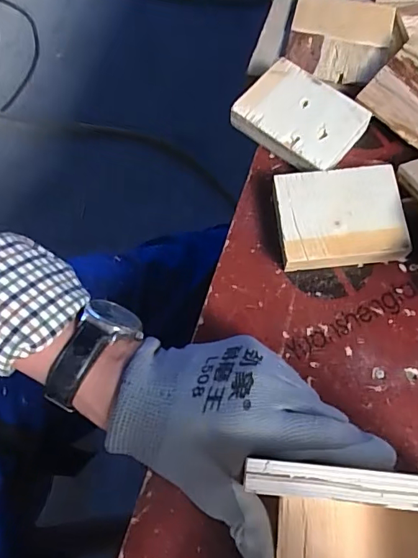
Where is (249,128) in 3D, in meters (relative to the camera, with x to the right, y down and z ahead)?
(0.033, -0.119, 0.377)

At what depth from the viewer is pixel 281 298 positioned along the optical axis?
13.49 inches

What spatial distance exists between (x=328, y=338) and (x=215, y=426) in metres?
0.122

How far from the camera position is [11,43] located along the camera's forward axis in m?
1.139

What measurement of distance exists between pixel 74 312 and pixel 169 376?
0.226 feet

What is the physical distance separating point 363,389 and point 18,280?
231mm

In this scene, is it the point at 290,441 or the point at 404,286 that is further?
the point at 404,286

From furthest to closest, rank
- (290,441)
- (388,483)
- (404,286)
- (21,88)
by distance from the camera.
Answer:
(21,88), (404,286), (290,441), (388,483)

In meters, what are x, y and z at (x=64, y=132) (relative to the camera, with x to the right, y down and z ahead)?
(-0.326, -0.333, 1.111)

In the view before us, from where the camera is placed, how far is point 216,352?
0.285m

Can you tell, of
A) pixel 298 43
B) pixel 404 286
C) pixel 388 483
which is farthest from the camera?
pixel 298 43

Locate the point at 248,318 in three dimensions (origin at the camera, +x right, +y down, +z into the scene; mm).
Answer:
(29, 28, 339)

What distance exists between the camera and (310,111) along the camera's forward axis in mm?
374

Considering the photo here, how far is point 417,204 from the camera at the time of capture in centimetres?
34.4

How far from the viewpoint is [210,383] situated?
262 mm

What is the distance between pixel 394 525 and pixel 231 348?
5.04 inches

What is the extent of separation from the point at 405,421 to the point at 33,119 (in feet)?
3.540

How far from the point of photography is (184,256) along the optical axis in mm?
487

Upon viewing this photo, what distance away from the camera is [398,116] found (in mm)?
366

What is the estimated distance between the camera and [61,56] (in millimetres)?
1158

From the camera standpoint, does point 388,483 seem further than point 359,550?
No

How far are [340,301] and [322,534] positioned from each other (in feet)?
0.506

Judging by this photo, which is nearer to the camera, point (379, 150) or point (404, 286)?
point (404, 286)
